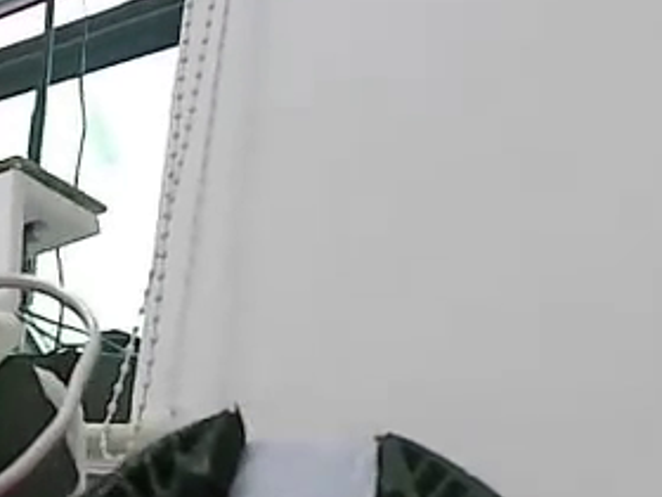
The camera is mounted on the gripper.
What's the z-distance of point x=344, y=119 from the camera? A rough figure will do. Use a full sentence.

From the lens, point x=344, y=119 is about 65 cm away.

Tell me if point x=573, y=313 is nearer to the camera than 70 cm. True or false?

True

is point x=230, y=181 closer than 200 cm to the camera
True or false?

True

